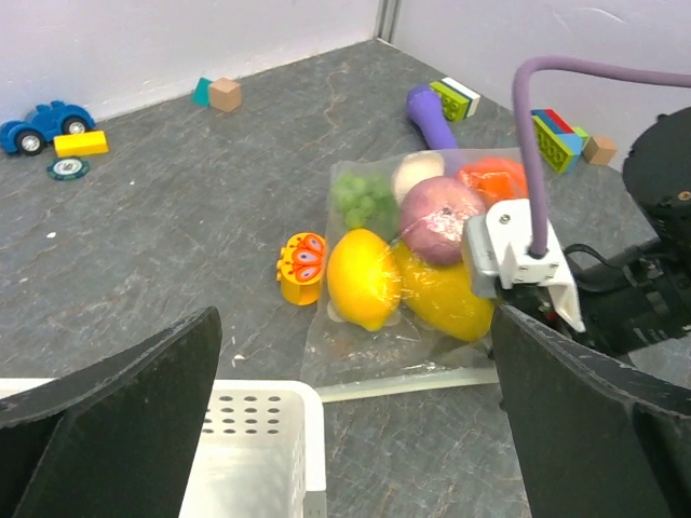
Tell me how far the end effector's fingertips are from the orange butterfly toy near column 299, row 267. I need it in mm. A rough figure will do. Just the number. Answer: 277
